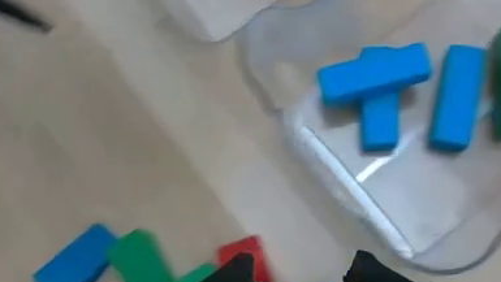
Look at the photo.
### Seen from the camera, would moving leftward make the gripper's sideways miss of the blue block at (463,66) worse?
yes

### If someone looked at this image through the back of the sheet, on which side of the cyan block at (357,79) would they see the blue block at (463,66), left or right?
left

